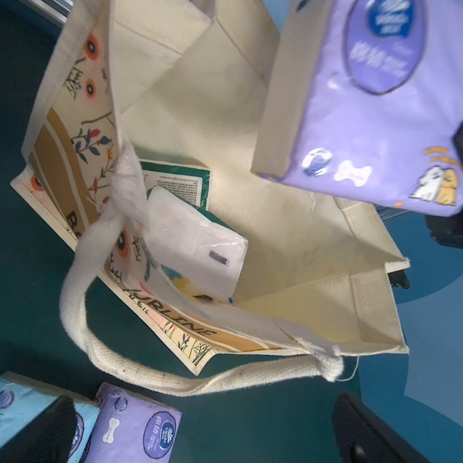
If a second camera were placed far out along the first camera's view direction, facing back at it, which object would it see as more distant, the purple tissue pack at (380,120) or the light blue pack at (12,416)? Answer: the purple tissue pack
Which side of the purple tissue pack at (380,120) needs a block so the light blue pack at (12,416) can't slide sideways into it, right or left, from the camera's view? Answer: left
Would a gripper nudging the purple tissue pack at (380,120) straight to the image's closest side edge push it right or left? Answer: right
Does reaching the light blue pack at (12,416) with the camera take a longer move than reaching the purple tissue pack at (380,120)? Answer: yes
